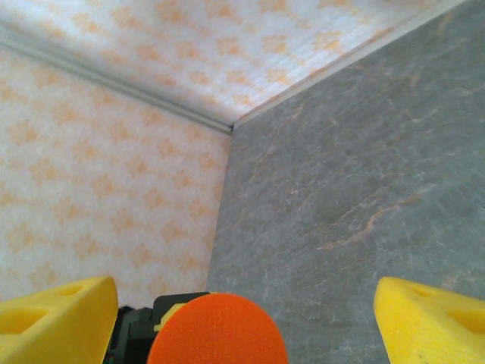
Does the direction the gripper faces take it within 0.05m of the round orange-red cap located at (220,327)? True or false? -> True
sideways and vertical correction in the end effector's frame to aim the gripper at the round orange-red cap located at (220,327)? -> Left by 0.010m; down by 0.025m
